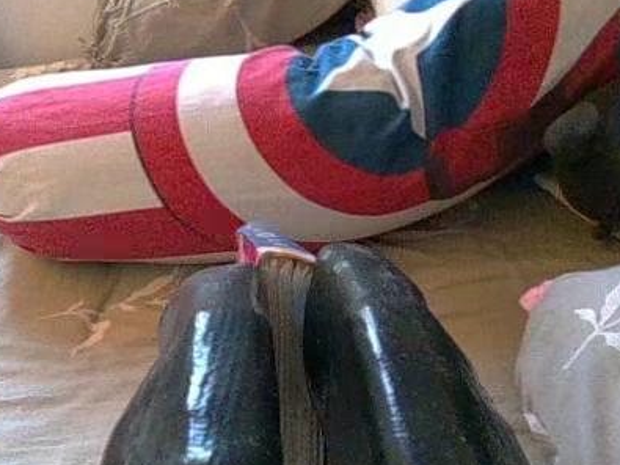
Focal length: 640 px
I'm wondering how far point (473,194) is from point (606,288).
(1) 10.7 inches
(2) 22.8 inches
1

Quick one: depth of point (438,349)?
(1) 1.8 inches
(2) 2.7 inches
2

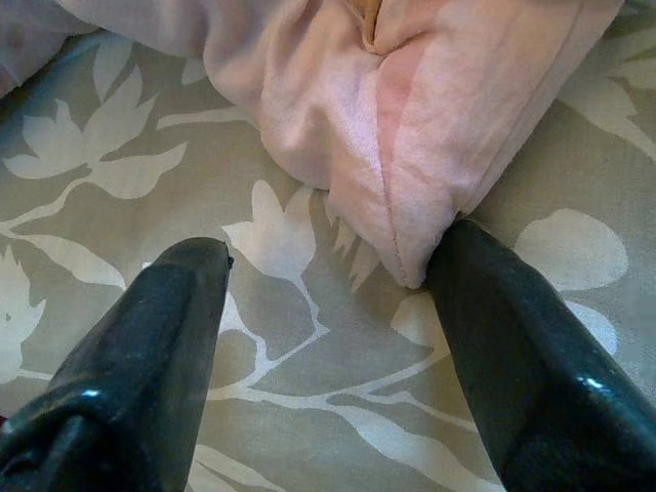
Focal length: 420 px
I'm wondering how far point (284,312) is from point (397,377).
(1) 1.4 inches
(2) 3.0 inches
1

Quick one: depth of point (397,377)?
(1) 5.9 inches
(2) 4.0 inches
2

